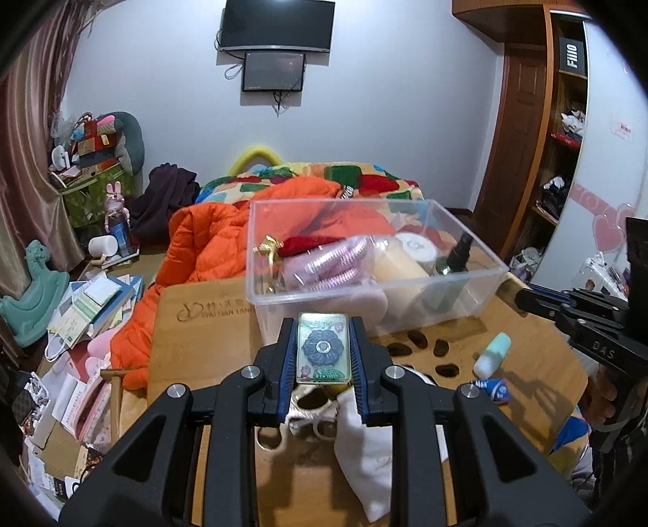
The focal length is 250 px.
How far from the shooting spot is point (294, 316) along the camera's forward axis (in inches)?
7.25

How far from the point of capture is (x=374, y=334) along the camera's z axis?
23.3 cm

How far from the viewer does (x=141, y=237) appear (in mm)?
757

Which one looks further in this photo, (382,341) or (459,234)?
(459,234)

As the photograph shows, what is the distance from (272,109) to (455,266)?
169.4 cm

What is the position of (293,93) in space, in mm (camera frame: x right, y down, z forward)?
(-215, -1160, 1423)

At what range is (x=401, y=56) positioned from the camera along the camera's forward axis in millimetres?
1357

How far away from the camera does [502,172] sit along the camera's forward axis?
182.1 cm

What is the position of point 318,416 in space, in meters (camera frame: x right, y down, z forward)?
(-0.005, 0.121, 0.168)

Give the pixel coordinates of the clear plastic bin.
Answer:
[466, 280]

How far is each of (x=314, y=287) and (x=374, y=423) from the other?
12.1 cm

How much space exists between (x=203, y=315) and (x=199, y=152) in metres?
1.682

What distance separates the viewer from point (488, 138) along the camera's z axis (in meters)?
1.895

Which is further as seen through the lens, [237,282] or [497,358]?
[237,282]

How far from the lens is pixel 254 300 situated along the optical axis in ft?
0.531

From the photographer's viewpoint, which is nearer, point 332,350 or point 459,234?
point 332,350

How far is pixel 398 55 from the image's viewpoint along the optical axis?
1.353m

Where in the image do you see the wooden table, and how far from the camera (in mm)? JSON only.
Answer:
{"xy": [203, 345], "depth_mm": 206}

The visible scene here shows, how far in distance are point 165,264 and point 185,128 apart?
148.5 centimetres
